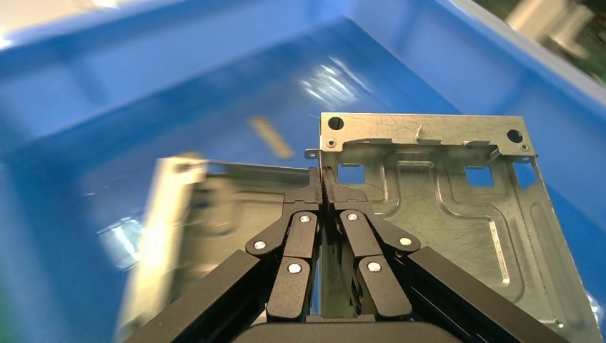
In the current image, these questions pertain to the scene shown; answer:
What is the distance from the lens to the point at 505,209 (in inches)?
6.60

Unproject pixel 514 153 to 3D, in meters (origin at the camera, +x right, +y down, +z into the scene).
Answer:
(0.115, -0.012, 0.170)

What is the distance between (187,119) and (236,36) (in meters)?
0.095

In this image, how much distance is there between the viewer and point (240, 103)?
30.3 centimetres

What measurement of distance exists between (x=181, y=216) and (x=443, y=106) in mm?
282

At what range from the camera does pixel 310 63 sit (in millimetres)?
340

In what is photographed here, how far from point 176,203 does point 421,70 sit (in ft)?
0.938

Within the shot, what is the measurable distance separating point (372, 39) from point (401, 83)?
68 mm

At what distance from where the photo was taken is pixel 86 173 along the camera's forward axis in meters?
0.239

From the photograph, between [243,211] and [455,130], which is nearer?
[455,130]

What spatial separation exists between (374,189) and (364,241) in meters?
0.074

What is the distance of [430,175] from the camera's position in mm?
176

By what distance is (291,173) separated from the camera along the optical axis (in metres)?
0.257

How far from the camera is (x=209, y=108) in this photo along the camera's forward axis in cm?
29.3

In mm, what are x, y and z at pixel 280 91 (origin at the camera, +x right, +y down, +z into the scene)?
(-25, -86, 318)

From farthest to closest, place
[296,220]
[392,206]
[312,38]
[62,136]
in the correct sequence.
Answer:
[312,38] > [62,136] > [392,206] > [296,220]

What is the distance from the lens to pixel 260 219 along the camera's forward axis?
24.7 centimetres

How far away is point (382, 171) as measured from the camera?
17.6 centimetres

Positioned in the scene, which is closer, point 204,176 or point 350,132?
point 350,132

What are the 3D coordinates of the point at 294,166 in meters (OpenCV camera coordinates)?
(-0.010, -0.008, 0.281)

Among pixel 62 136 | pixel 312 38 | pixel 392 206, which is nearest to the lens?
pixel 392 206

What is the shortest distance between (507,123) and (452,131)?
33 mm

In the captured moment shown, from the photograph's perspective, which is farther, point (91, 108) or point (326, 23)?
point (326, 23)
